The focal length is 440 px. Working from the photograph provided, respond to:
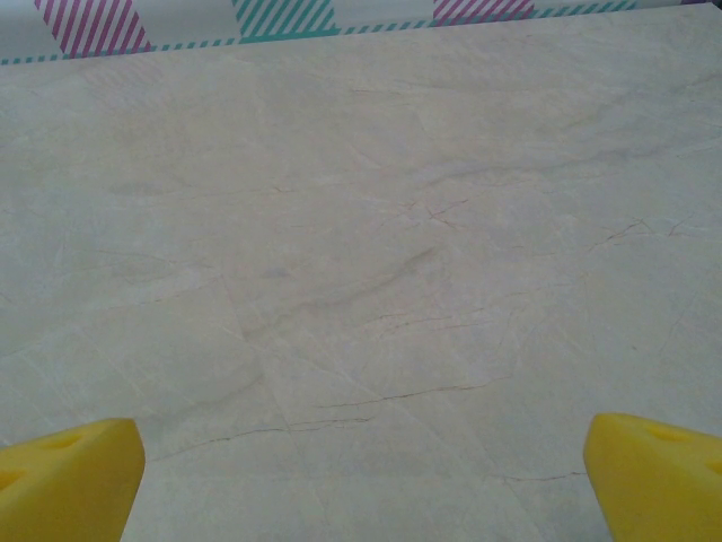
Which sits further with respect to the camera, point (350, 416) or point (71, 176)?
point (71, 176)

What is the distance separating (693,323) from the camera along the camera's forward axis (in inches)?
6.89

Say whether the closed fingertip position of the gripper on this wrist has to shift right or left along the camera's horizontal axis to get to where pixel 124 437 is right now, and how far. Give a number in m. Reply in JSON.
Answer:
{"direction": "left", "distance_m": 0.048}

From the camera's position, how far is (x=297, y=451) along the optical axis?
159 millimetres

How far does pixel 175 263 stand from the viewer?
0.725 ft

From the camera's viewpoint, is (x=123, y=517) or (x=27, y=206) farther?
(x=27, y=206)

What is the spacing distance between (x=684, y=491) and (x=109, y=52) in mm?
510

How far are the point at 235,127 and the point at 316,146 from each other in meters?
0.063

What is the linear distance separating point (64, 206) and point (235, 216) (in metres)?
0.108

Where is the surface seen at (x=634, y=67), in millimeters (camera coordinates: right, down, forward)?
(189, -139, 297)

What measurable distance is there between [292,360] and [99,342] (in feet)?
0.293

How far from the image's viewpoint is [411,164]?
253 millimetres

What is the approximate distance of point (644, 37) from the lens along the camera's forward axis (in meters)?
0.320

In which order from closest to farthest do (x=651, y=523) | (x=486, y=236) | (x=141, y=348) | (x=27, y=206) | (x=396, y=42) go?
(x=651, y=523), (x=141, y=348), (x=486, y=236), (x=27, y=206), (x=396, y=42)

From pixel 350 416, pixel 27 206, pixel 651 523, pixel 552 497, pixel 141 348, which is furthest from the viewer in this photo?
pixel 27 206

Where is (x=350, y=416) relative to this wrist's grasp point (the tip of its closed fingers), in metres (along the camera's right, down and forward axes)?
(-0.004, 0.018, 0.072)

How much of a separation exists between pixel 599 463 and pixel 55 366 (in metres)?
0.206

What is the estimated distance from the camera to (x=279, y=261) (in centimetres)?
21.6

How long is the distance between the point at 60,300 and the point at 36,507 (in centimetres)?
17.6

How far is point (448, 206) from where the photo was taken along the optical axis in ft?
0.752

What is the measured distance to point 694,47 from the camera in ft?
0.999

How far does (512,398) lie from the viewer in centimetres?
16.3

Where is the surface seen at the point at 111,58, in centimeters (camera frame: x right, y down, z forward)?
(-21.2, -18.6, 38.0)

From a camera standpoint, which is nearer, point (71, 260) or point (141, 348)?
point (141, 348)

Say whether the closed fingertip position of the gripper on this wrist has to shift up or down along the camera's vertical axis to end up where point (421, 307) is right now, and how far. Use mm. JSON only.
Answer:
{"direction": "up", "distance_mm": 20}

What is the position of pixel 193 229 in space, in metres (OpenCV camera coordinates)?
(-0.086, -0.023, 0.235)

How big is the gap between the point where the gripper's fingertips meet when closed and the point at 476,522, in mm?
74
